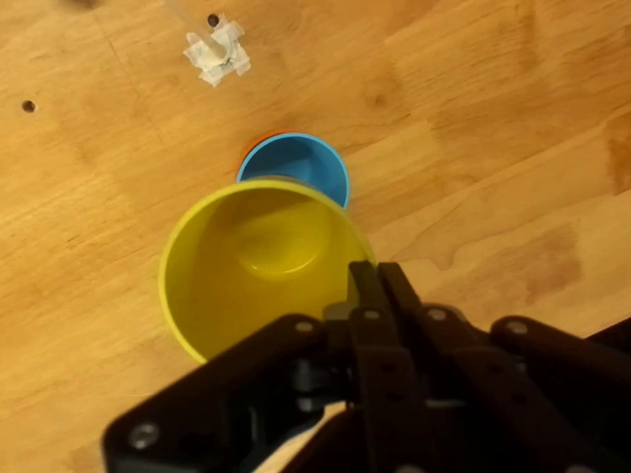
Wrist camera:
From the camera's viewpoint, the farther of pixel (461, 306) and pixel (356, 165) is pixel (461, 306).
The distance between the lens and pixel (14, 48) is 35.0 centimeters.
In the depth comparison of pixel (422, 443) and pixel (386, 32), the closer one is pixel (422, 443).
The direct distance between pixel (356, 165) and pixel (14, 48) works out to 28.6 centimeters.
